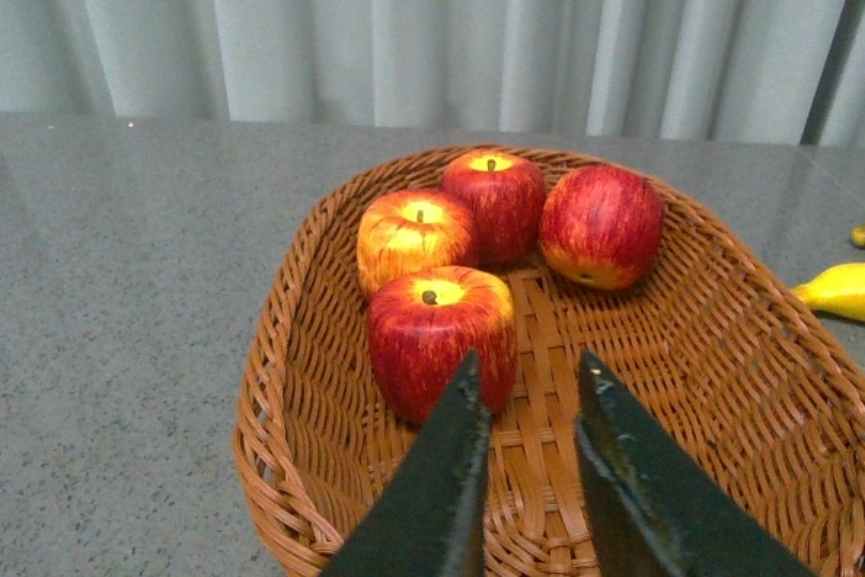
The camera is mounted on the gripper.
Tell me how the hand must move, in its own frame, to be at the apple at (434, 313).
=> left by 2.1 cm, then down by 7.8 cm, then forward by 11.4 cm
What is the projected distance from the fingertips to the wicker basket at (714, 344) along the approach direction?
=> approx. 14.9 cm
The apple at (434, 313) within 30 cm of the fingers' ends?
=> yes
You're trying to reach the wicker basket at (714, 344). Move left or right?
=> right
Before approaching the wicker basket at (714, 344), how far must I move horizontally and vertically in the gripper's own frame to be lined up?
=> right by 11.7 cm, then down by 12.5 cm
